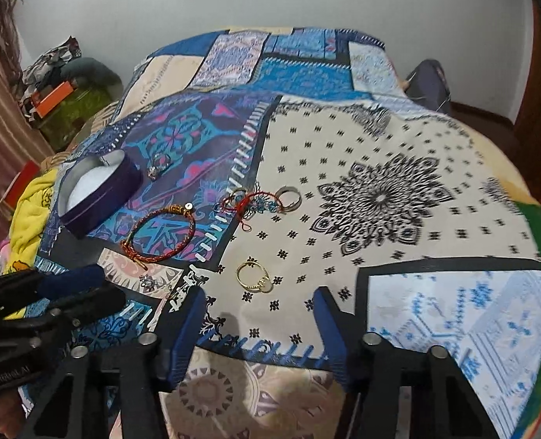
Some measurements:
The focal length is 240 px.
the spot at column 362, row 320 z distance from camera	0.105 metres
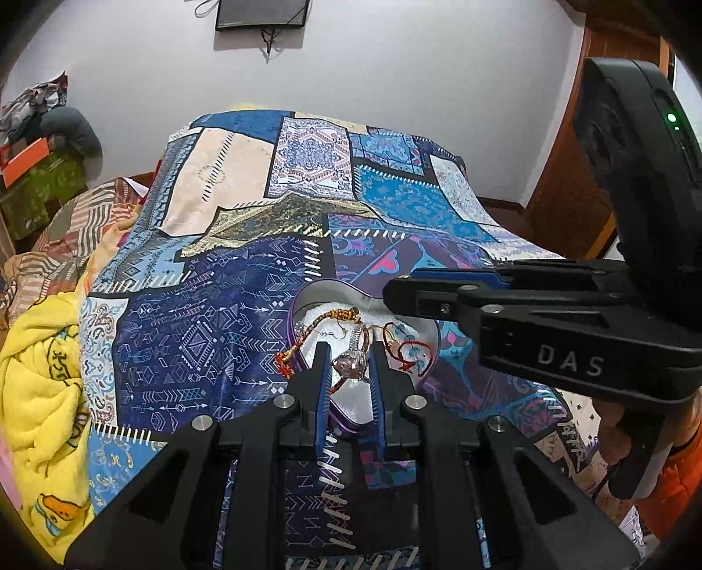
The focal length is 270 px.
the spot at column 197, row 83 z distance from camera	0.843 metres
